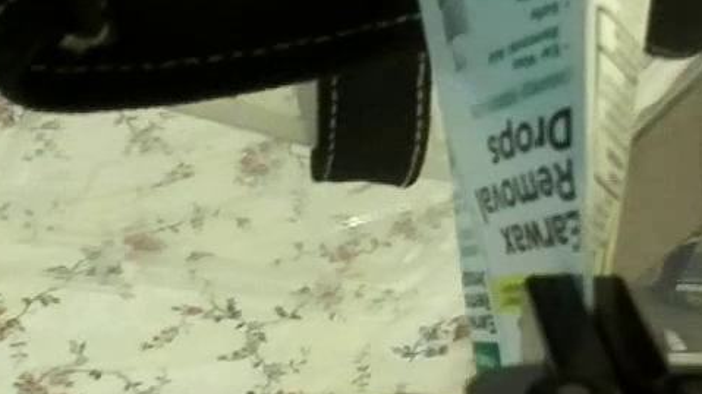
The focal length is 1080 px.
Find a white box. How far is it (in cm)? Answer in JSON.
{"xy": [523, 21], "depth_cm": 16.6}
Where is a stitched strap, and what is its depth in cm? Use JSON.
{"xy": [371, 122], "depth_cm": 30.3}
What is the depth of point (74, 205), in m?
0.676
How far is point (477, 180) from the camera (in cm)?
17.6
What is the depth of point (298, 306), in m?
0.854
